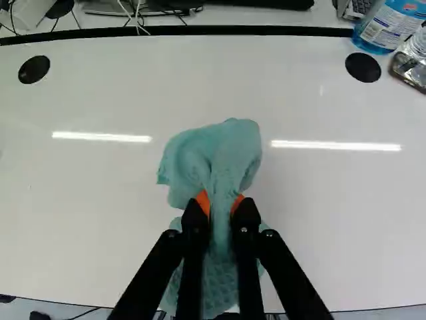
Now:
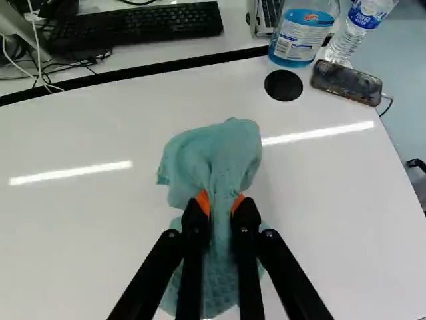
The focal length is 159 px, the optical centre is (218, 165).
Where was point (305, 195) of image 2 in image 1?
[372, 169]
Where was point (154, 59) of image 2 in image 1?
[242, 21]
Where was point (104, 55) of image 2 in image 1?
[196, 9]
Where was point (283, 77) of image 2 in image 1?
[363, 59]
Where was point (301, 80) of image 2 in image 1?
[380, 66]
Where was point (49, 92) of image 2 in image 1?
[137, 33]
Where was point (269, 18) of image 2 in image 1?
[356, 4]
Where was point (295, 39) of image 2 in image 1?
[388, 25]
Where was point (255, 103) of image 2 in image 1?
[335, 78]
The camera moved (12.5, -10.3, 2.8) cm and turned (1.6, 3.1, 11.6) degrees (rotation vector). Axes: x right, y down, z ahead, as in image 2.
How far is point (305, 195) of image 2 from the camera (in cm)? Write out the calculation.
Match in image 1: (372, 169)
Lens distortion: small
Corrected for the turn = (372, 169) rotated by (-1.6, -3.1, -11.6) degrees = (354, 144)
Disparity in y = 144 - 195 = -51 px
Pixels from centre = 144 - 165 = -21 px
Depth = (focal length * move down - pixels from centre * move ahead) / disparity = (159 * (-10.3) - (-21) * 2.8) / (-51) = (-1637.7 - (-58.8)) / (-51) = -1578.9 / (-51) = 31.0 cm
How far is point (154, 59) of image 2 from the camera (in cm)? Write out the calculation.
Match in image 1: (242, 21)
Lens distortion: small
Corrected for the turn = (242, 21) rotated by (-1.6, -3.1, -11.6) degrees = (205, 28)
Disparity in x = 205 - 154 = 51 px
Pixels from centre = 205 - 218 = -13 px
Depth = (focal length * move right - pixels from centre * move ahead) / disparity = (159 * 12.5 - (-13) * 2.8) / 51 = (1987.5 - (-36.4)) / 51 = 2023.9 / 51 = 39.7 cm
